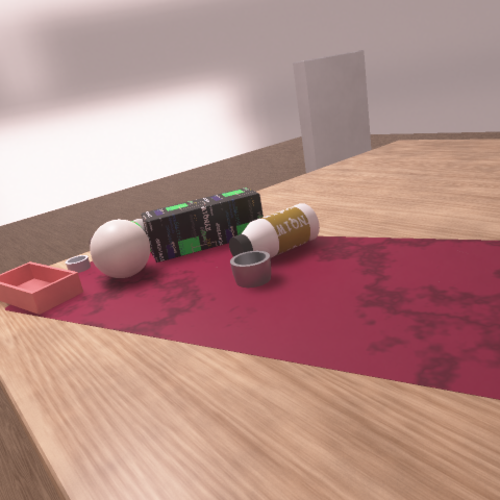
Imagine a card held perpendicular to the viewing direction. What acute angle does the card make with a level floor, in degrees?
70
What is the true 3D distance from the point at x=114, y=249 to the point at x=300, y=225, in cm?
22.1
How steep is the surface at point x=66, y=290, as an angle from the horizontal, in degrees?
90
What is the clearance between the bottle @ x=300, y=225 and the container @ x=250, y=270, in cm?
0.4
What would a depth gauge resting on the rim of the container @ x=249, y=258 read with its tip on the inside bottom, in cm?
2.3
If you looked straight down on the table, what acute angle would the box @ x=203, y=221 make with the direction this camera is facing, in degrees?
73
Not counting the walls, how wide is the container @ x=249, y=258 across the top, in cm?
3.5
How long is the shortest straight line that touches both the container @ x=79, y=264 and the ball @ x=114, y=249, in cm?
5.0
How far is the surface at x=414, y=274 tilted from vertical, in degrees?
90
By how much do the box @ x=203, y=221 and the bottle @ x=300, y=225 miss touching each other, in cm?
5.0
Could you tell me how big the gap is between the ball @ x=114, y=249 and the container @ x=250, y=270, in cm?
11.8
